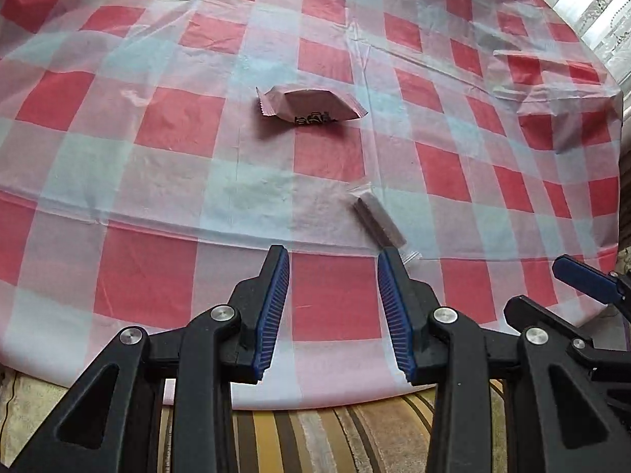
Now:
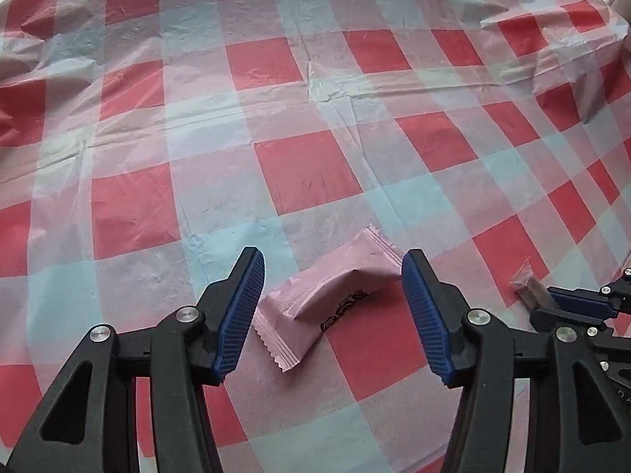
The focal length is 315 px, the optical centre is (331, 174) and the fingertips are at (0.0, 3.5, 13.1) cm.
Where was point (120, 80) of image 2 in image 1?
out of view
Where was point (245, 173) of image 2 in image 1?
[288, 45]
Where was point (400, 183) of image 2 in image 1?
[380, 93]
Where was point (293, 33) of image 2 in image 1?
[350, 0]
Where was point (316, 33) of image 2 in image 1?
[365, 6]
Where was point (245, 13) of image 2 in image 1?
out of view
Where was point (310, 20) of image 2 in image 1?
out of view
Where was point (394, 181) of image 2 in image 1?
[376, 90]
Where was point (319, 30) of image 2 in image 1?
[368, 5]
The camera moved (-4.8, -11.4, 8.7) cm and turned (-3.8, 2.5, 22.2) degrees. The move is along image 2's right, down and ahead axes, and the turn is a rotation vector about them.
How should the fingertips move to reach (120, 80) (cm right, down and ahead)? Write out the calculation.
Same point in image 1: out of view, so can't triangulate
Depth by eye: about 20.7 cm
Right of the camera: about -17.3 cm
Down from the camera: about -7.6 cm
From the fingertips = (right, down, depth) - fingertips = (-17.3, -7.6, 20.7) - (0.0, 3.5, 13.1) = (-17.3, -11.1, 7.6) cm
Between the fingers? no
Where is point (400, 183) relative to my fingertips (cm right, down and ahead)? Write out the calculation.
Same point in image 1: (380, 93)
Lens distortion: small
Corrected for the turn = (380, 93) rotated by (3.8, -2.5, -22.2) degrees = (328, 61)
Shift in y = 61 - 183 = -122 px
Pixels from centre = 61 - 174 = -113 px
Depth = (focal length * move down - pixels from centre * move ahead) / shift = (315 * (-11.4) - (-113) * 8.7) / (-122) = (-3591 - (-983.1)) / (-122) = -2607.9 / (-122) = 21.4 cm
Right of the camera = (x - centre x) * depth / focal length = (400 - 331) * 21.4 / 315 = 4.7 cm
Down from the camera = (y - centre y) * depth / focal length = (183 - 174) * 21.4 / 315 = 0.6 cm
From the fingertips = (right, down, depth) - fingertips = (4.7, 0.6, 21.4) - (0.0, 3.5, 13.1) = (4.7, -2.9, 8.3) cm
Between the fingers? no
